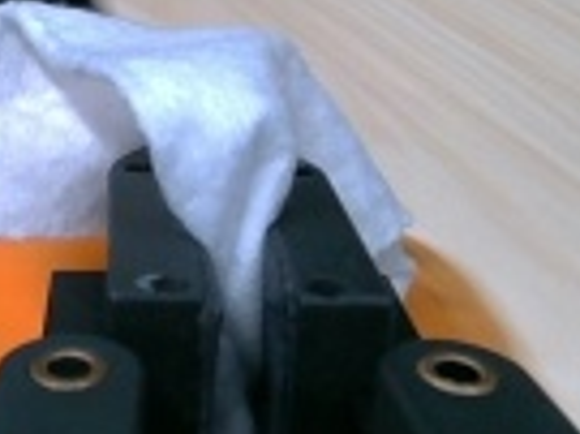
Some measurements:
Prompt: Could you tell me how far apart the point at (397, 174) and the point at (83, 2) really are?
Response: approx. 138 mm

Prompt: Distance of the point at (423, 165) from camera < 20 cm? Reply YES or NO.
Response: NO

